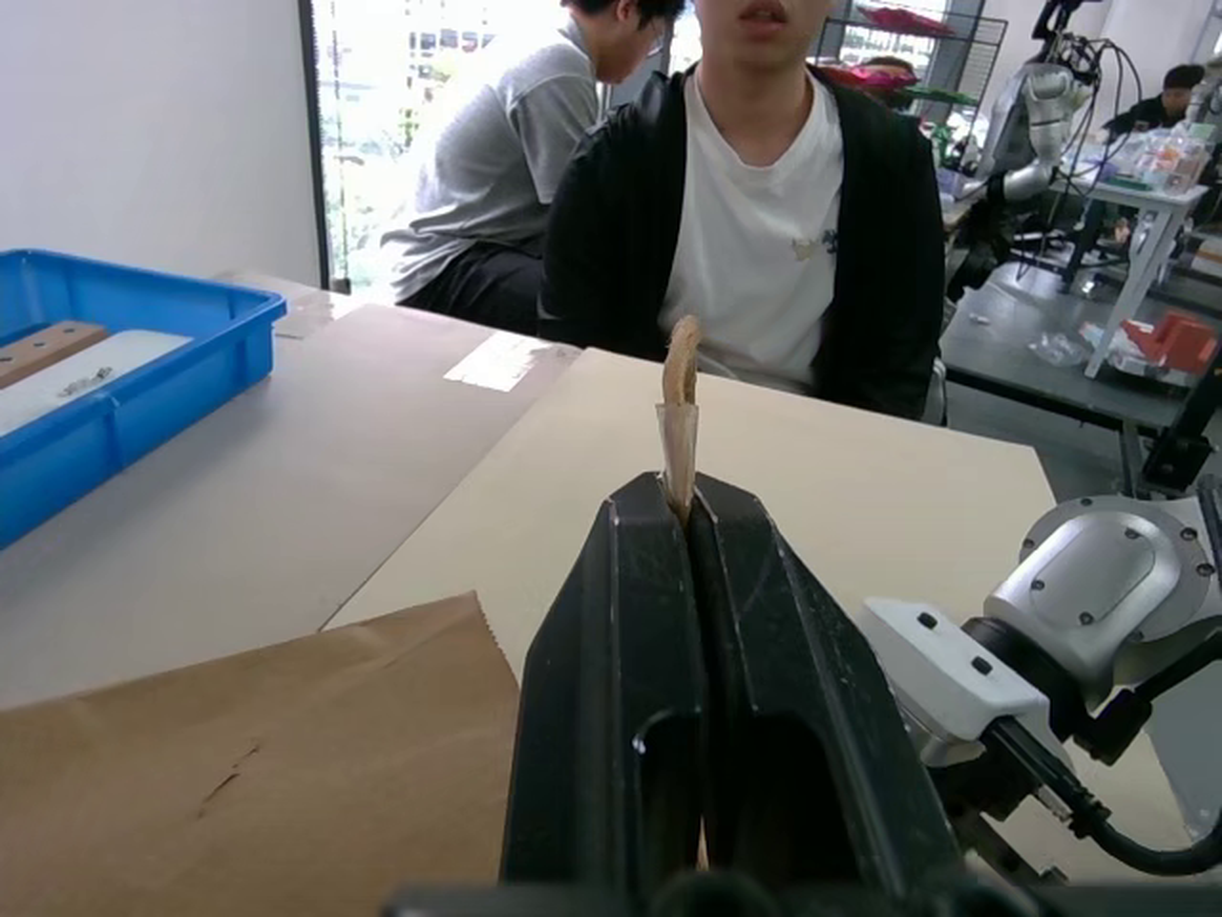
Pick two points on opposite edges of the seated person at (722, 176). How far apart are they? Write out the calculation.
Real size ≈ 43.5 cm
Edges: (581, 145), (939, 225)
Size in pixels = sqrt((939 - 581)^2 + (225 - 145)^2) = 367 px
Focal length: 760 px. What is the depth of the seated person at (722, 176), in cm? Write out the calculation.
Distance from the camera = focal length * real size / size in pixels = 760 * 43.5 / 367 = 90.1 cm
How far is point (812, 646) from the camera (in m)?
0.065
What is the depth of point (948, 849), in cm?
5.6
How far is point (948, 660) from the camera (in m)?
0.221
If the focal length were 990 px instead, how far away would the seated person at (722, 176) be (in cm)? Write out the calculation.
Distance from the camera = focal length * real size / size in pixels = 990 * 43.5 / 367 = 117.3 cm
